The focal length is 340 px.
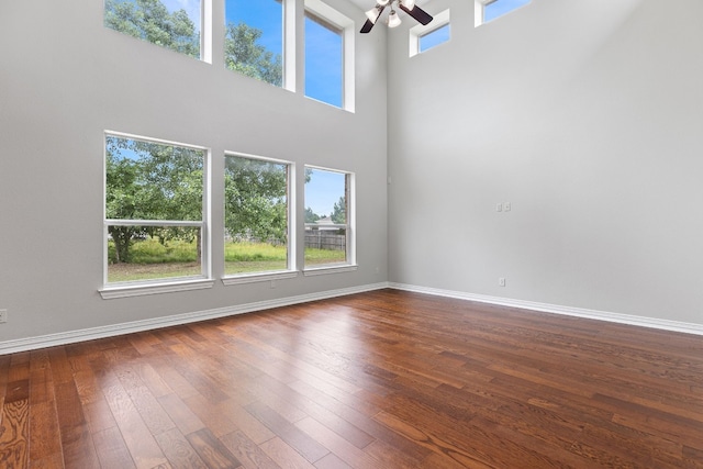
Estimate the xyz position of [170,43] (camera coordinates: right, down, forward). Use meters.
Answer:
(-2.10, -2.22, 3.93)

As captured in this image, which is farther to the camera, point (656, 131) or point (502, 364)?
point (656, 131)

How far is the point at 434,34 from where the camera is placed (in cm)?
574

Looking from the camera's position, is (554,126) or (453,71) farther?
(453,71)

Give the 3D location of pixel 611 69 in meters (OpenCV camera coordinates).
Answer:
(2.97, -1.89, 3.86)

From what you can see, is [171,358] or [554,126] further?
[554,126]

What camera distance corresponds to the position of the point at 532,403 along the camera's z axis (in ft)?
6.70

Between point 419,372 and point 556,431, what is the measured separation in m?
0.93

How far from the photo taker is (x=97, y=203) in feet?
10.9

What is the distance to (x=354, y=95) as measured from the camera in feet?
18.8

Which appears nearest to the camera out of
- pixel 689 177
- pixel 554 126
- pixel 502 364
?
pixel 502 364

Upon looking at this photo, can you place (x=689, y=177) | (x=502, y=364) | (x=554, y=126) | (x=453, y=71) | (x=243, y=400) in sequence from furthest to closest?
(x=453, y=71) > (x=554, y=126) > (x=689, y=177) > (x=502, y=364) > (x=243, y=400)

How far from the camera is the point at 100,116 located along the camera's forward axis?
3.34 meters

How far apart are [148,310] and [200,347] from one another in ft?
3.37

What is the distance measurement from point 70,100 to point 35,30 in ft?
2.03

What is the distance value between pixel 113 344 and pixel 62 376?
71 cm

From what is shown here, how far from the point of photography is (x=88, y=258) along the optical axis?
3279 millimetres

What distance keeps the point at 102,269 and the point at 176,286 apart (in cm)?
71

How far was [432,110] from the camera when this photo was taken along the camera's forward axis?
5.58 meters

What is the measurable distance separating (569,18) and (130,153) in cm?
539

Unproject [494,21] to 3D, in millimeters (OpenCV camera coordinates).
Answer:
(2042, -3035, 4805)

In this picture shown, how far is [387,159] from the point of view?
6270 millimetres

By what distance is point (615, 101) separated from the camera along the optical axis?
383cm
